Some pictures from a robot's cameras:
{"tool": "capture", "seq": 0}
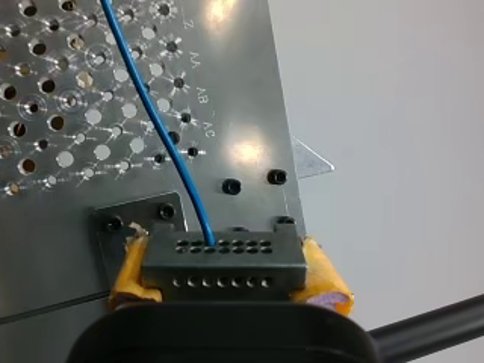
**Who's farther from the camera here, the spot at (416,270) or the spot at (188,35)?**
spot at (416,270)

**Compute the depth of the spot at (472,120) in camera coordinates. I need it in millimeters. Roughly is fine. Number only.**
347

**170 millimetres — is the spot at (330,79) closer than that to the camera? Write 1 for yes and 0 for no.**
0

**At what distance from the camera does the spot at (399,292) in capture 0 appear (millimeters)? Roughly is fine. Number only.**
351

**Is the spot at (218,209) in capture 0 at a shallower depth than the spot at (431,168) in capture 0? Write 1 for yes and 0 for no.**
1

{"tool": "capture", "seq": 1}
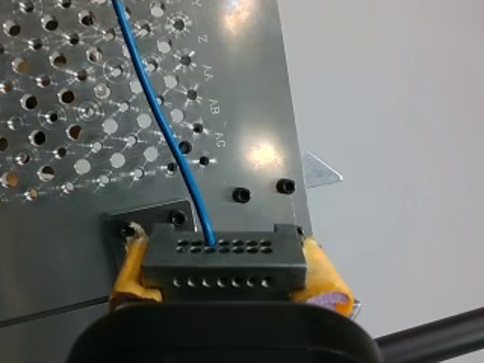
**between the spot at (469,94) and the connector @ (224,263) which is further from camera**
spot at (469,94)

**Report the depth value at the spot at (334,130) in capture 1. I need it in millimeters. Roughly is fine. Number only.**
318

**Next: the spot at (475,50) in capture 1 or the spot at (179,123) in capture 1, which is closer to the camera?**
spot at (179,123) in capture 1

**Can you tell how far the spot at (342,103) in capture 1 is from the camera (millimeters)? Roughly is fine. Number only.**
318

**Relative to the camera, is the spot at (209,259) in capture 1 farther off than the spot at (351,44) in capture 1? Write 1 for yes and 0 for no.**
0

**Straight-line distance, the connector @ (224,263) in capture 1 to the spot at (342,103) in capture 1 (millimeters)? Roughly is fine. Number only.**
231

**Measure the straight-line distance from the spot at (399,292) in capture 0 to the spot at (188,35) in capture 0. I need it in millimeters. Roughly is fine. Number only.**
243

